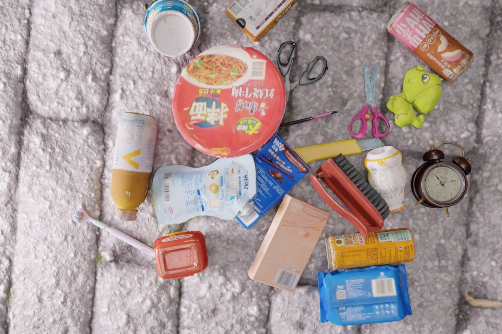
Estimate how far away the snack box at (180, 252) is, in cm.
79.5
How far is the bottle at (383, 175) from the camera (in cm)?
77.7
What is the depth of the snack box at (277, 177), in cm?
80.4
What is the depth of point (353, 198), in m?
0.743
